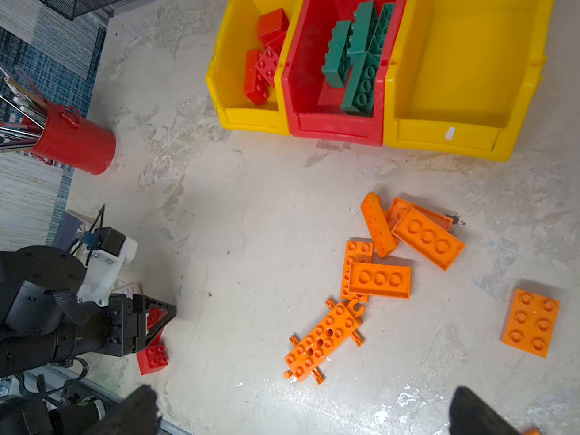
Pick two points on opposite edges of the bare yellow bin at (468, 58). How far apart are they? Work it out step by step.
True size: about 12.2 cm
Opposite edges: (394, 45), (540, 74)
Size in pixels = sqrt((540 - 394)^2 + (74 - 45)^2) = 149 px
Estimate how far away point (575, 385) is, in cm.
25.6
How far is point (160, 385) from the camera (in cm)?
45.3
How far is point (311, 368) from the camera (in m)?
0.337
